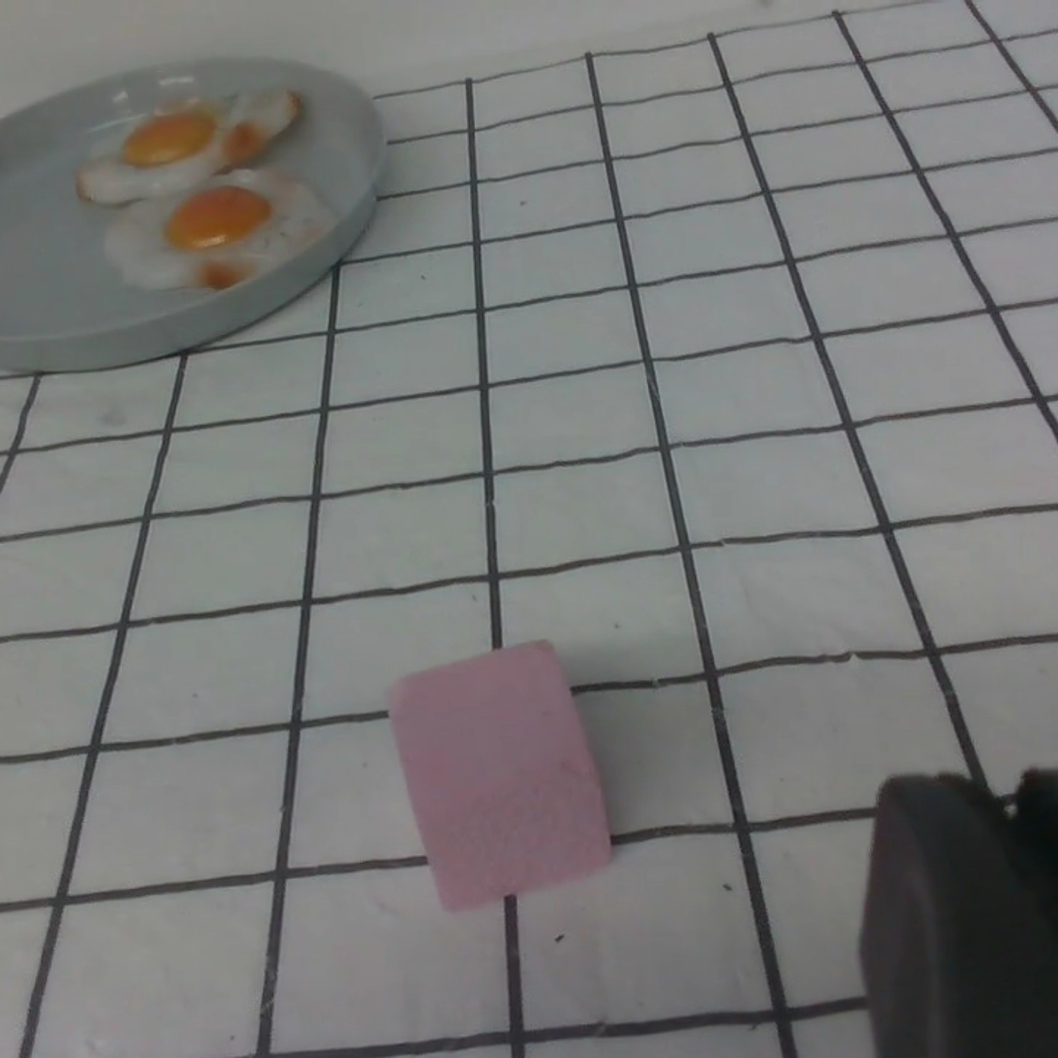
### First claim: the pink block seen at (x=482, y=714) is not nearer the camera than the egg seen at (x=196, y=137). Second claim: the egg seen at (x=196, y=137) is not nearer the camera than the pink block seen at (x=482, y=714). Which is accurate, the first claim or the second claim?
the second claim

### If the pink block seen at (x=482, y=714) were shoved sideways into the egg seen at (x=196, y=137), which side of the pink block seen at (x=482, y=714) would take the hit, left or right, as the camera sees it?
left

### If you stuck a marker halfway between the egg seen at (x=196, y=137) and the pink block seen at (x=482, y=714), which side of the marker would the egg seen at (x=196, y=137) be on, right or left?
left

